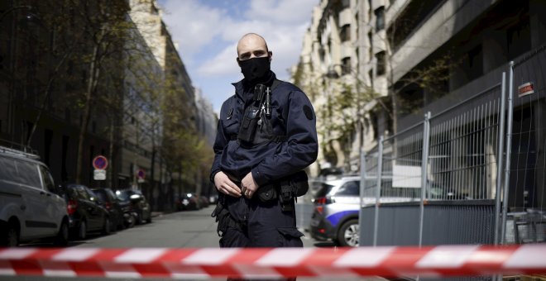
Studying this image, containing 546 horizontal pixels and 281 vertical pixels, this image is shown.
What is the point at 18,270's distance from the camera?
2.29m

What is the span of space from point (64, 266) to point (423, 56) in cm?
2644

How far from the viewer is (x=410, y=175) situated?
29.1 ft

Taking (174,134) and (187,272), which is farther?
(174,134)

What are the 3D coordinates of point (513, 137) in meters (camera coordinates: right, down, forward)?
(2.14, -0.03, 5.86)

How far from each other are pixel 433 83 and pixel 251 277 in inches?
1070

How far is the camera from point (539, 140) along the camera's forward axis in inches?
215

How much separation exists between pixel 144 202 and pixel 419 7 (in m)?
15.5

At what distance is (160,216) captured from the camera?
144 feet

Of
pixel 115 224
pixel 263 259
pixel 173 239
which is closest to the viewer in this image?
pixel 263 259

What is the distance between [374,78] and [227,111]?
3409 cm

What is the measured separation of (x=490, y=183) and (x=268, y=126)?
3.36 metres

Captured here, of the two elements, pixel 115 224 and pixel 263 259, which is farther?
pixel 115 224

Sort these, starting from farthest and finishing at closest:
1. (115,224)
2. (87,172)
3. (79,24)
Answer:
1. (87,172)
2. (79,24)
3. (115,224)

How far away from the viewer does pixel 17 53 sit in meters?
28.6

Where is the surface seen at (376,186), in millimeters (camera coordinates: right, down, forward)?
(1684, 745, 10656)

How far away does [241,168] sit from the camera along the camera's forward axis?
352cm

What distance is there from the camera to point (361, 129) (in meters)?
45.6

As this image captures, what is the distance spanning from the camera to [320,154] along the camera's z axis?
6462 centimetres

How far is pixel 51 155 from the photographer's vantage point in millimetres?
36844

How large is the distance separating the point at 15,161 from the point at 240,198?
10.1m

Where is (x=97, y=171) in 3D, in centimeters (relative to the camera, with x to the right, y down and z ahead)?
(-747, 132, 2792)

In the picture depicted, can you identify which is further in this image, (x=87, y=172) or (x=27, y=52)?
(x=87, y=172)
